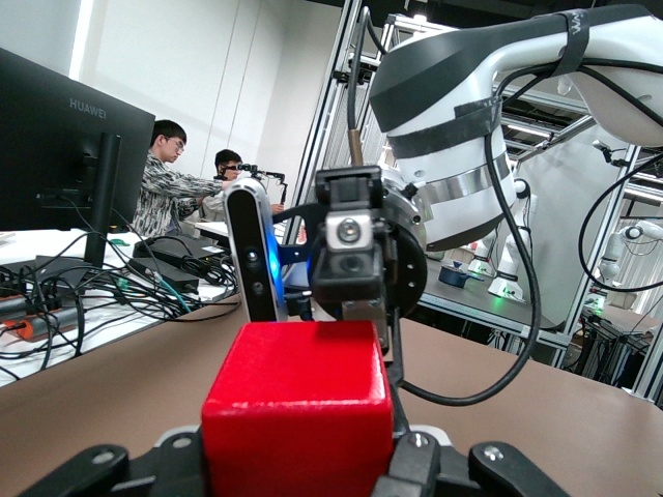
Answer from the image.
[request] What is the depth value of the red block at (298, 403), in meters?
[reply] Maybe 0.106 m.
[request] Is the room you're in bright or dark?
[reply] Brightly lit
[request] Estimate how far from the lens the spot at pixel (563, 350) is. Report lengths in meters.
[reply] About 1.422 m.
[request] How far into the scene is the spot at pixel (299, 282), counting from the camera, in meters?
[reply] 0.321 m from the camera.
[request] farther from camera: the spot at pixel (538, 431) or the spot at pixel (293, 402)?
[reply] It's the spot at pixel (538, 431).
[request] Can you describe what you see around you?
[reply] A bright red block is right in front of me between black gripper fingers, with a white robot arm and a camera-like device behind it over a brown tabletop. To the left are a monitor, a tangle of cables and two people at a white table. More white robot arms and metal framing stand in the background on the right.
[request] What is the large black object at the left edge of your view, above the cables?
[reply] A computer monitor
